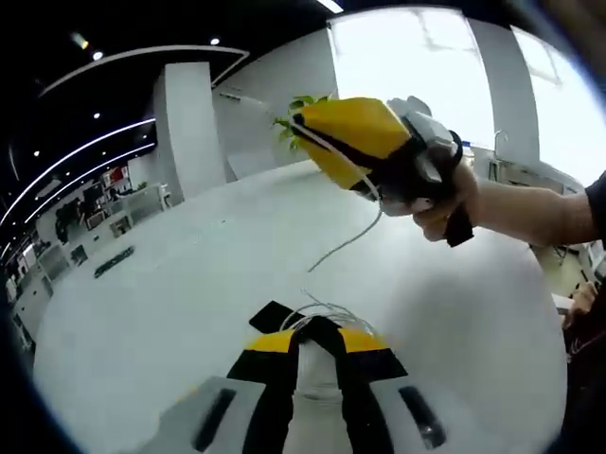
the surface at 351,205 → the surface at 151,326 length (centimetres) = 40
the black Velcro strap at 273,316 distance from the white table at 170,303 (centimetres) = 14
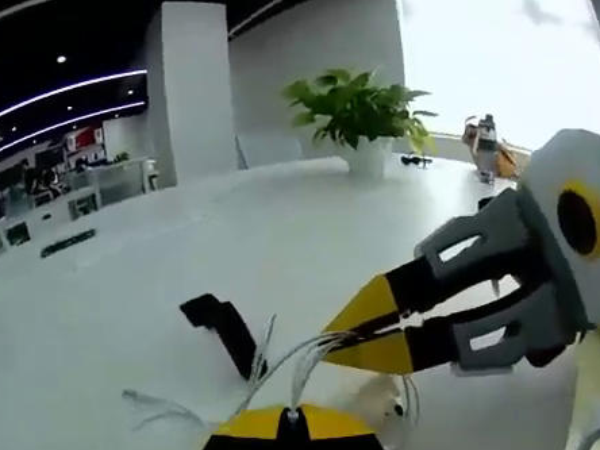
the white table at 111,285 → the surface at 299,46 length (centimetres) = 312
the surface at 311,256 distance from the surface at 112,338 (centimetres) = 24
